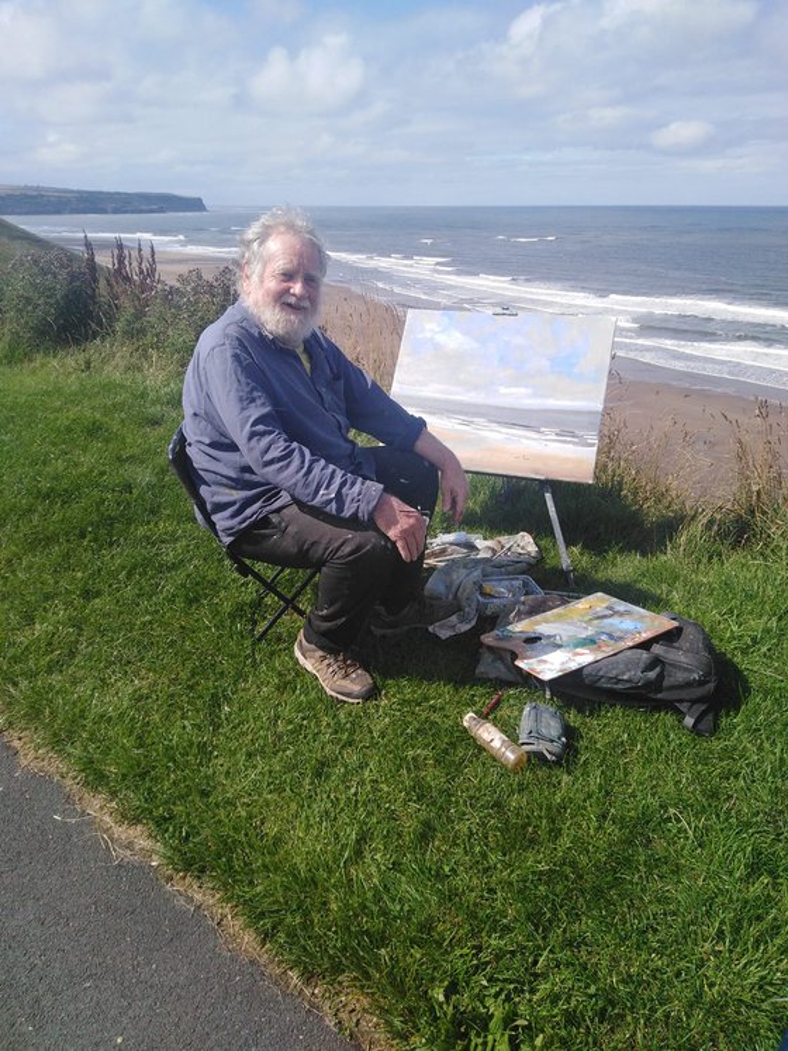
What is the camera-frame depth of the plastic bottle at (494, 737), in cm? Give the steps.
Opposite edges: (464, 716), (523, 766)
True size across the line of sight ≈ 28.1 cm
Apparent size = sqrt((523 - 464)^2 + (766 - 716)^2) = 77 px
Focal length ≈ 780 px
Distance = focal length * true size / apparent size = 780 * 28.1 / 77 = 284.6 cm
